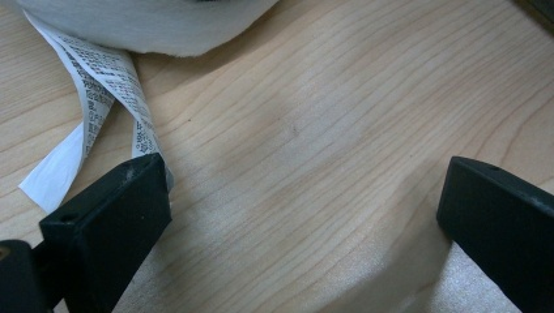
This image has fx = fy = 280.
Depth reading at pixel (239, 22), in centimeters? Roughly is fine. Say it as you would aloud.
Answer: Eleven centimetres
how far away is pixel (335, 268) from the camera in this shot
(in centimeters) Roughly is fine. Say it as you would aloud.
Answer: Nine centimetres
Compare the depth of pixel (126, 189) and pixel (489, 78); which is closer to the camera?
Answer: Pixel (126, 189)
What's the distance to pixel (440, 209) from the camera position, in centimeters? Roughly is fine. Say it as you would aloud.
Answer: Nine centimetres
